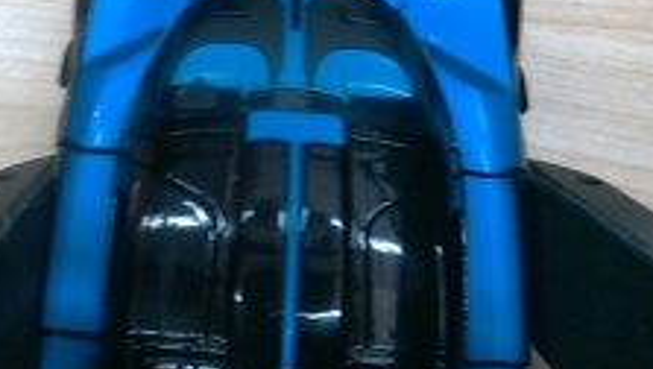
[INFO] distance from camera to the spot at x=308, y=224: 0.078 m
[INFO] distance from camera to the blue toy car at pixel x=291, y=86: 0.084 m
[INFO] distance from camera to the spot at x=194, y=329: 0.075 m
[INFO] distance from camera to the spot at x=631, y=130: 0.123 m
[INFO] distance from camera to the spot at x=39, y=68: 0.110 m
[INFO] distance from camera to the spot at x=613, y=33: 0.129 m
